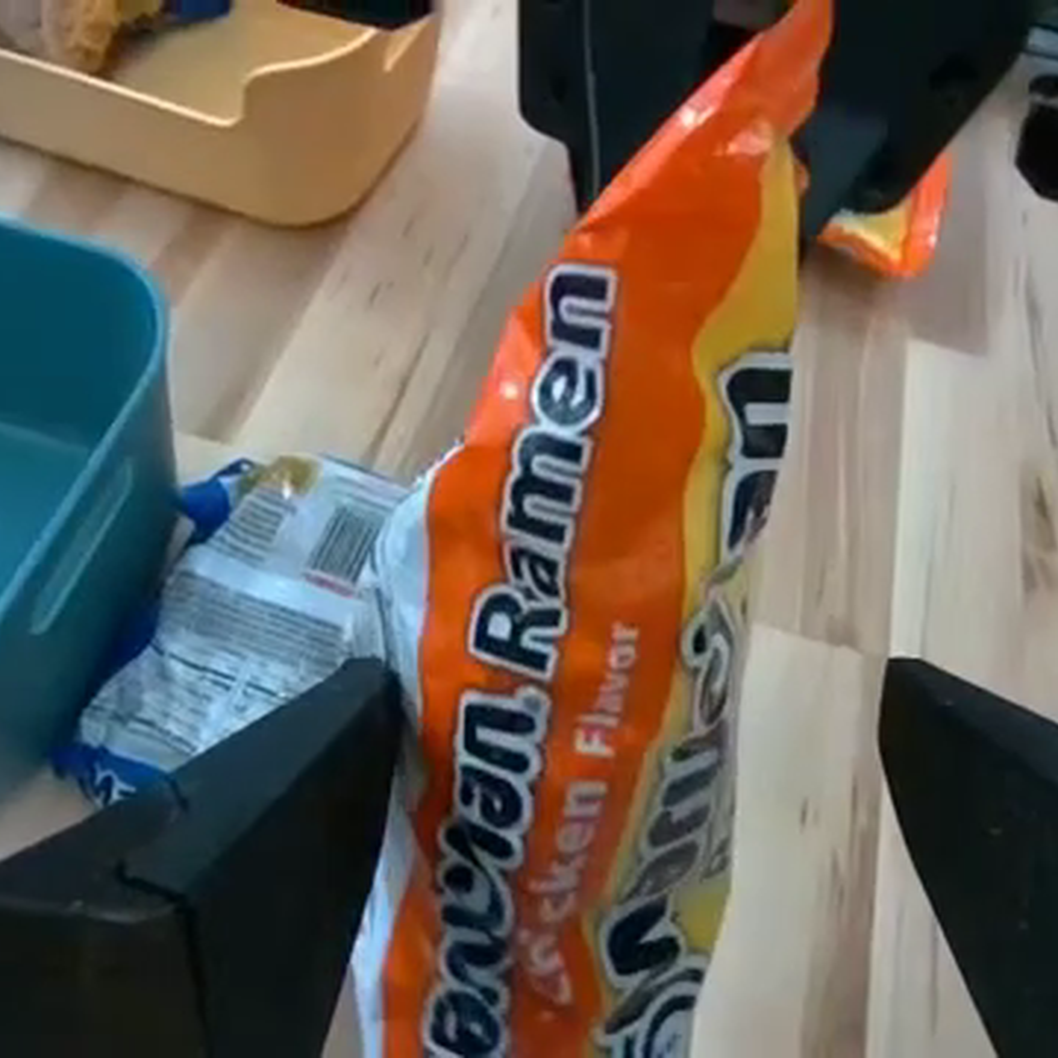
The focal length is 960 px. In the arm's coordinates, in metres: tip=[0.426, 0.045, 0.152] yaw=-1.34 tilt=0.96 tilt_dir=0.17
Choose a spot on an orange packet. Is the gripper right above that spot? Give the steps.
Orange packet: pixel (603, 559)
Spot straight below the gripper: (652, 702)
Offset right in the picture ≈ -0.009 m
Offset up in the picture ≈ 0.001 m
Picture right, in the arm's axes = (cos(yaw), sin(yaw)) = (cos(-1.34), sin(-1.34)) = (0.229, -0.973)
Picture up, in the arm's axes = (-sin(yaw), cos(yaw)) = (0.973, 0.229)
Move = offset right × picture right + offset up × picture up = -0.009 × (0.229, -0.973) + 0.001 × (0.973, 0.229) = (-0.001, 0.009) m
Goal = tip + move = (0.426, 0.045) + (-0.001, 0.009) = (0.425, 0.054) m
Distance to move = √((-0.001)² + 0.009²) = 0.009 m
Lined up (within 0.02 m)? 0.009 < 0.02, so yes
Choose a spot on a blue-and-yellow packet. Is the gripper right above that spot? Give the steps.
Blue-and-yellow packet: pixel (254, 589)
Spot straight below the gripper: (652, 702)
Offset right in the picture ≈ -0.083 m
Offset up in the picture ≈ 0.085 m
Picture right, in the arm's axes = (cos(yaw), sin(yaw)) = (cos(-1.34), sin(-1.34)) = (0.229, -0.973)
Picture up, in the arm's axes = (-sin(yaw), cos(yaw)) = (0.973, 0.229)
Move = offset right × picture right + offset up × picture up = -0.083 × (0.229, -0.973) + 0.085 × (0.973, 0.229) = (0.064, 0.100) m
Goal = tip + move = (0.426, 0.045) + (0.064, 0.100) = (0.490, 0.145) m
Distance to move = √(0.064² + 0.100²) = 0.119 m
Lined up (within 0.02 m)? 0.119 ≥ 0.02, so no
